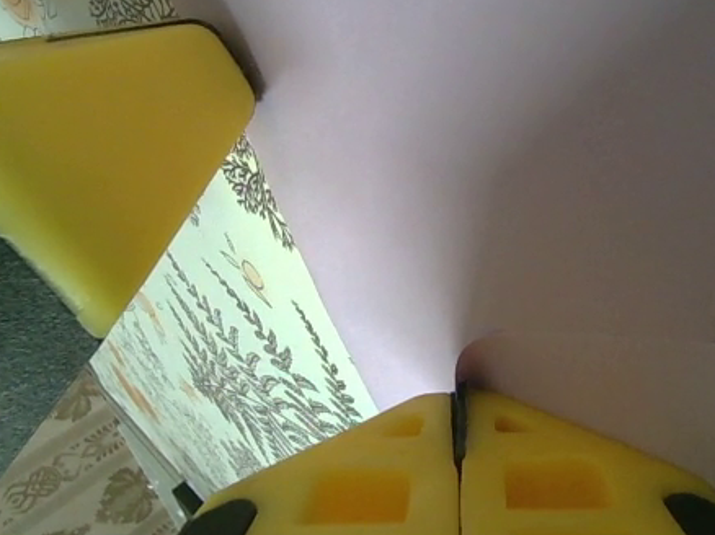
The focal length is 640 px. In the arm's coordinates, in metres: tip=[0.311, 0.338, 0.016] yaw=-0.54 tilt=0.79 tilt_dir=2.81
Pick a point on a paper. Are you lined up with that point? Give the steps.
Paper: pixel (609, 67)
Where the gripper would land, going straight down: (474, 408)
Error right in the image: about 0.016 m
Error up in the image: about 0.060 m
Image right, in the arm's axes = (cos(yaw), sin(yaw)) = (cos(-0.54), sin(-0.54)) = (0.858, -0.514)
Image up, in the arm's axes = (-sin(yaw), cos(yaw)) = (0.514, 0.858)
Move = error right * image right + error up * image up = 0.016 * (0.858, -0.514) + 0.060 * (0.514, 0.858) = (0.045, 0.043) m
Target = tip + move = (0.311, 0.338) + (0.045, 0.043) = (0.356, 0.381) m
Length of the move = sqrt(0.045^2 + 0.043^2) = 0.062 m
Lined up (within 0.02 m)? 0.062 >= 0.02, so no
